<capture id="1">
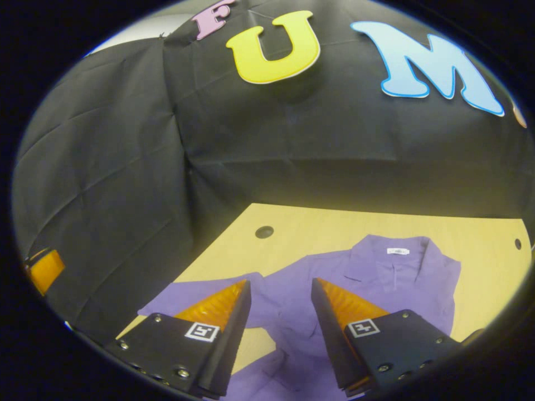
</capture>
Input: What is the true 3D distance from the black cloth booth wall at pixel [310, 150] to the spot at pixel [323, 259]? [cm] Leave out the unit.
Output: 32.2
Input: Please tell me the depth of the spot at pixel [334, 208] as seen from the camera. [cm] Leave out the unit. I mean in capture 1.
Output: 53.2
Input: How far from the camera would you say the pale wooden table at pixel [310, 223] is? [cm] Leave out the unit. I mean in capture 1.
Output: 50.3
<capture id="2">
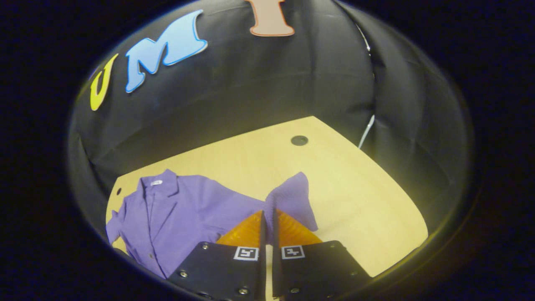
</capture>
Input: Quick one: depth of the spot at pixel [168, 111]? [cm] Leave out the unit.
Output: 35.4
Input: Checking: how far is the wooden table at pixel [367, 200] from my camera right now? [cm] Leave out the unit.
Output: 19.5
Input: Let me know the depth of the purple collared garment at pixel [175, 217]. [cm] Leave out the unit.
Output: 23.2
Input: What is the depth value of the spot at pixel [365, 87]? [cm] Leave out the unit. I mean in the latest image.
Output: 38.8
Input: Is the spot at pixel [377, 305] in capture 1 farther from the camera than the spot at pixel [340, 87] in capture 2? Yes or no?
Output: No
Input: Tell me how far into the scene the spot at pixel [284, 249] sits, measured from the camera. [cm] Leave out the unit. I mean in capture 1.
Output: 43.8
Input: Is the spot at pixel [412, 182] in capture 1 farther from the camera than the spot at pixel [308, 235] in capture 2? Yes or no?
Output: Yes
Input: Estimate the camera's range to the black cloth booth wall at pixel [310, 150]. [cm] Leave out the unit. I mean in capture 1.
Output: 46.4
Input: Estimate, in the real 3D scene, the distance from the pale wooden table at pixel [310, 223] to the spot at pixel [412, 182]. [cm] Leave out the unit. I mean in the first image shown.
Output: 31.5
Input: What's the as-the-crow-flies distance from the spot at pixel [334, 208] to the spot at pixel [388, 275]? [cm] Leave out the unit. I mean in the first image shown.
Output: 29.9
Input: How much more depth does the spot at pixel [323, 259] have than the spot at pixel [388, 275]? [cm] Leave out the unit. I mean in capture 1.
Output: 9.9
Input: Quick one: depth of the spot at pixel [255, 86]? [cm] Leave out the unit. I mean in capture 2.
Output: 39.6
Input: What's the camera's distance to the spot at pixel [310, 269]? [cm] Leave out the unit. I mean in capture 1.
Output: 35.4
